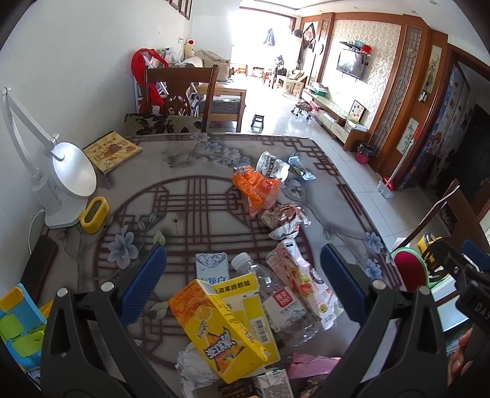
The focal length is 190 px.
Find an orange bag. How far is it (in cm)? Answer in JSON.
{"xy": [261, 189], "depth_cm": 42.3}
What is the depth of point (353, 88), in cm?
247.8
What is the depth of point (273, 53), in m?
4.17
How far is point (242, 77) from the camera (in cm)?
459.7
